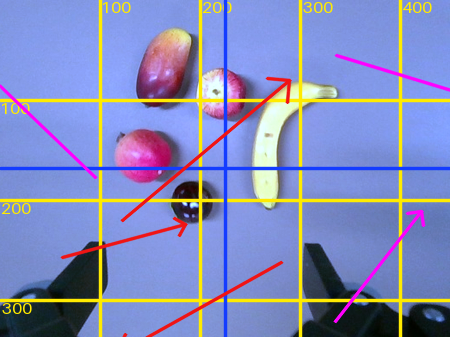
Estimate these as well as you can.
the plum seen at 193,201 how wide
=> Roughly 5.9cm.
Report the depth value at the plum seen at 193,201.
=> Roughly 46.7cm.
